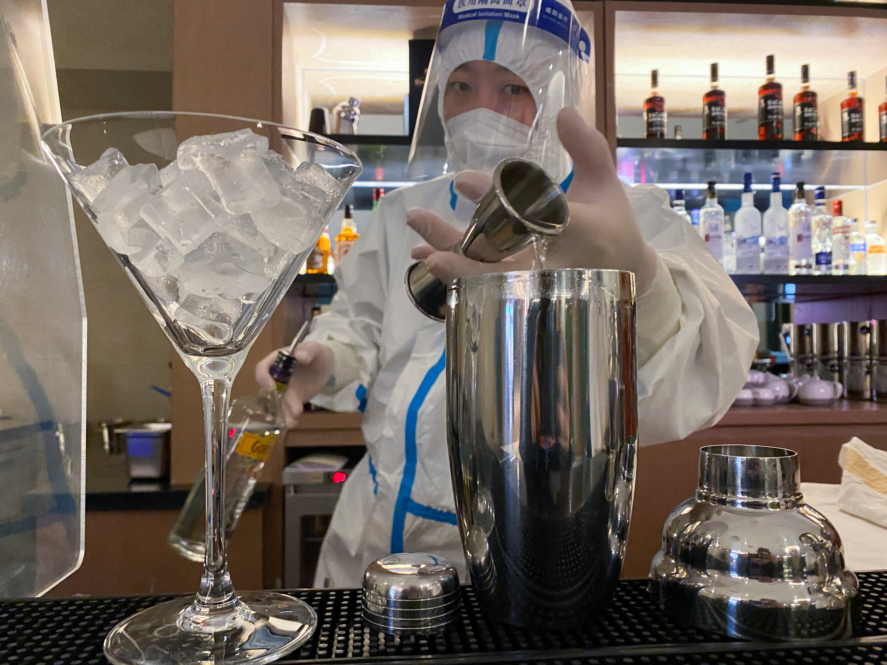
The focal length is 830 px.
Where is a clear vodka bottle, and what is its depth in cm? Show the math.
Position in the image: (776, 231)
Opposite edges: (775, 173), (776, 274)
Size in pixels = √((776 − 775)² + (274 − 173)²) = 101 px
True size ≈ 29.8 cm
Depth = focal length × true size / size in pixels = 830 × 29.8 / 101 = 244.9 cm
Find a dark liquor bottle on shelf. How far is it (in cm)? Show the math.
Position in the image: (770, 106)
Opposite edges: (769, 140), (771, 55)
Size in pixels = √((771 − 769)² + (140 − 55)²) = 85 px
True size ≈ 25.6 cm
Depth = focal length × true size / size in pixels = 830 × 25.6 / 85 = 250.0 cm
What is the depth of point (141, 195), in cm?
73.1
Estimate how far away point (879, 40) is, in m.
2.450
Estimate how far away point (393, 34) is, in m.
2.344
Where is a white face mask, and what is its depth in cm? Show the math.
Position in the image: (484, 139)
Opposite edges: (449, 143), (529, 135)
Size in pixels = √((529 − 449)² + (143 − 135)²) = 80 px
True size ≈ 13.2 cm
Depth = focal length × true size / size in pixels = 830 × 13.2 / 80 = 136.9 cm
